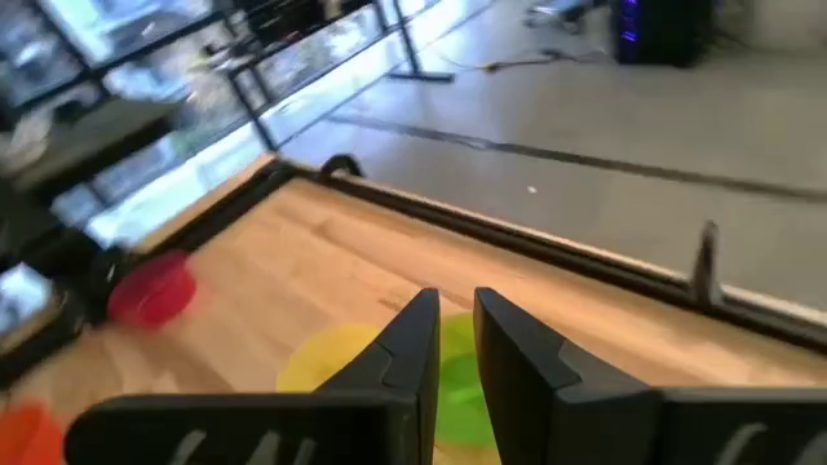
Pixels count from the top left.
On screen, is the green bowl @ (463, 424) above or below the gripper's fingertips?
The green bowl @ (463, 424) appears below the gripper's fingertips in the shot.
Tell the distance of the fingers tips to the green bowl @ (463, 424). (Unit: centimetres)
31.2 centimetres in a straight line.
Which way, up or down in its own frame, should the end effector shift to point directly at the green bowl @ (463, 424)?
You'd move down.
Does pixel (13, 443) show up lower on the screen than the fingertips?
Yes.
